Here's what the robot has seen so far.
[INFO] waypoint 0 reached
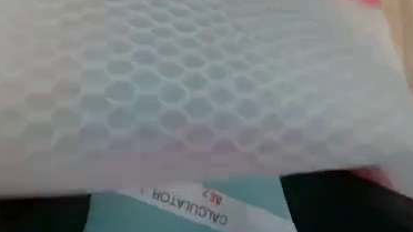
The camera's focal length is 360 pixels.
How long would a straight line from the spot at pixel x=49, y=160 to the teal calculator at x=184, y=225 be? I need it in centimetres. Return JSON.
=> {"estimate_cm": 8.2}
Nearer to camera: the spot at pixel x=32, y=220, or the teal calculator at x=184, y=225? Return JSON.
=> {"estimate": "spot at pixel x=32, y=220"}
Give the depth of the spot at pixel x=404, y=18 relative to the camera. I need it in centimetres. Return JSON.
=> {"estimate_cm": 26.6}
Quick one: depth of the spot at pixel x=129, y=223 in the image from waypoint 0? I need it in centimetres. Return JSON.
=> {"estimate_cm": 13.7}
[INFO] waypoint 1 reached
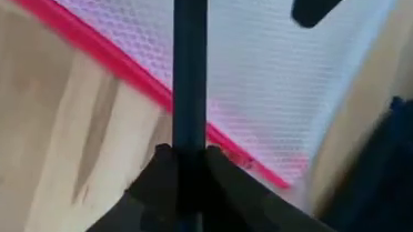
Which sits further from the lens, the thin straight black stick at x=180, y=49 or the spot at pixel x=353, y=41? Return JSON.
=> {"estimate": "spot at pixel x=353, y=41"}
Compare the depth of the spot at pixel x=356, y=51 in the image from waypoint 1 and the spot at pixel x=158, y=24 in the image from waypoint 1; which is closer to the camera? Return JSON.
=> {"estimate": "spot at pixel x=158, y=24 in the image from waypoint 1"}
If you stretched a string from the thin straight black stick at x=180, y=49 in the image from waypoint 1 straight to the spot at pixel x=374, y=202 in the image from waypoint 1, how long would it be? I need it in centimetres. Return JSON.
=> {"estimate_cm": 20.8}
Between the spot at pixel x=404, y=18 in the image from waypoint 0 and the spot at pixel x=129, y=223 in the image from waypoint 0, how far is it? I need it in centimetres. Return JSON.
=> {"estimate_cm": 23.5}
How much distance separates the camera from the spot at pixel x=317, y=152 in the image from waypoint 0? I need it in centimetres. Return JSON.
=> {"estimate_cm": 11.0}
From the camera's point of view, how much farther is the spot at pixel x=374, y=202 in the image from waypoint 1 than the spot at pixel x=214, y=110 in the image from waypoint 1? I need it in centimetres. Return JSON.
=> {"estimate_cm": 5.7}
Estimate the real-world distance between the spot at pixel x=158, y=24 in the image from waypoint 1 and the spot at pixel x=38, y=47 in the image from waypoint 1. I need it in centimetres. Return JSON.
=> {"estimate_cm": 5.7}
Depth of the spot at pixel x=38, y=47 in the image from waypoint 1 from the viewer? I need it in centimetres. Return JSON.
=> {"estimate_cm": 14.6}
